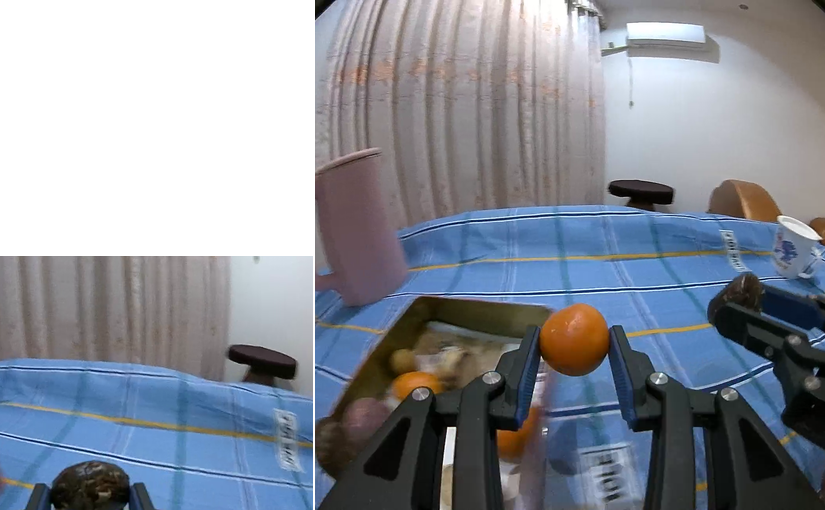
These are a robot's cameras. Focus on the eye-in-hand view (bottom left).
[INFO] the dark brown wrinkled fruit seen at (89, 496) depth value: 10 cm
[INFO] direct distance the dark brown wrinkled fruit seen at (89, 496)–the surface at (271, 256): 268 cm
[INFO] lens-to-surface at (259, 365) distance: 194 cm
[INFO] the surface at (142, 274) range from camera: 154 cm
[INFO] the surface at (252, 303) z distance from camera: 239 cm
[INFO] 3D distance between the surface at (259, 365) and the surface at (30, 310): 164 cm
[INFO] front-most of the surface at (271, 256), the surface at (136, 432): the surface at (136, 432)
